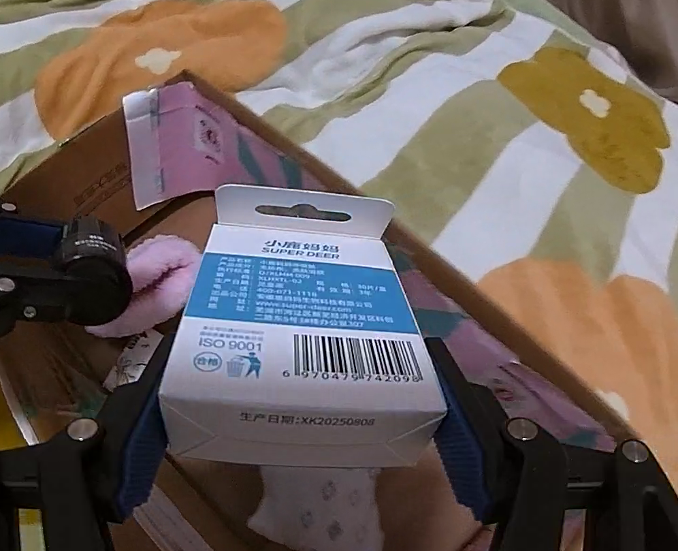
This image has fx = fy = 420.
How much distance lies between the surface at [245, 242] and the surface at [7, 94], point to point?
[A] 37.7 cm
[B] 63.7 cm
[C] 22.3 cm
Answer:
A
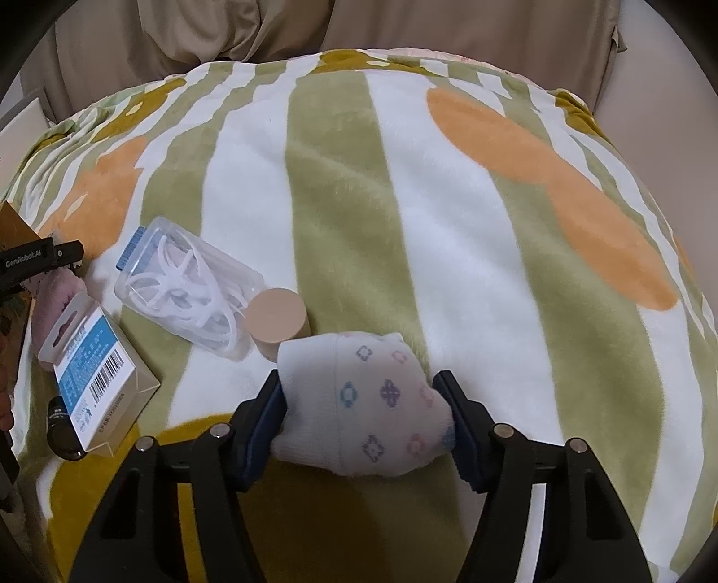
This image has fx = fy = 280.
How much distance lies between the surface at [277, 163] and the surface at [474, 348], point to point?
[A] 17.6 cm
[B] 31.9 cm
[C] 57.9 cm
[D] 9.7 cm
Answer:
A
